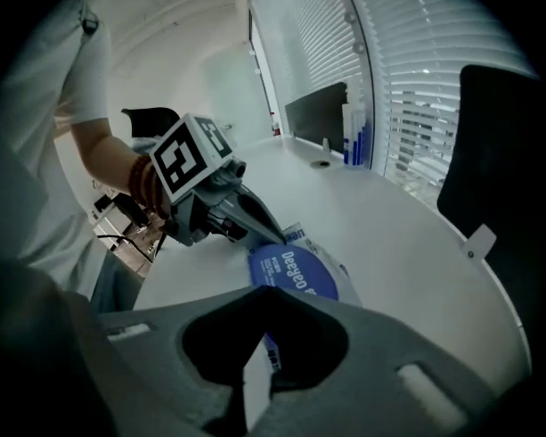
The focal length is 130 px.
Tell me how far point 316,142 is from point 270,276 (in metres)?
0.656

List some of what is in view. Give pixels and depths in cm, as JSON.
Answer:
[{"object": "lid", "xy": [291, 269], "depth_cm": 13.5}]

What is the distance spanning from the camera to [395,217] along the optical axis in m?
0.189

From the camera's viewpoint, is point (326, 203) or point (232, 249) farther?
point (326, 203)

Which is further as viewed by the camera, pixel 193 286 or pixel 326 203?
pixel 326 203

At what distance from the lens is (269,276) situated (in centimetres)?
13.1

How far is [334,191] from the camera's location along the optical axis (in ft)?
0.935

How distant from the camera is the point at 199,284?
181mm

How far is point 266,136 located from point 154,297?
91.46 inches

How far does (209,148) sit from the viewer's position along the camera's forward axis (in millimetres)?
109

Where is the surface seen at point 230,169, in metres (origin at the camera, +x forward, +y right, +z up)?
(0.163, -0.055, 0.063)

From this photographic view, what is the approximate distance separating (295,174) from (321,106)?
0.316 m

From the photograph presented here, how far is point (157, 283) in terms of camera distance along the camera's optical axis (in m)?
0.190

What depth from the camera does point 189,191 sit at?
0.385ft

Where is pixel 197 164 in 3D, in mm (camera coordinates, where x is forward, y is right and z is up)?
(107, -69, 49)

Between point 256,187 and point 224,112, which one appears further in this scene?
point 224,112

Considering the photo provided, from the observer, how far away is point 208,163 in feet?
0.349

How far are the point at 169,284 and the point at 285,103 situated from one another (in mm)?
1250
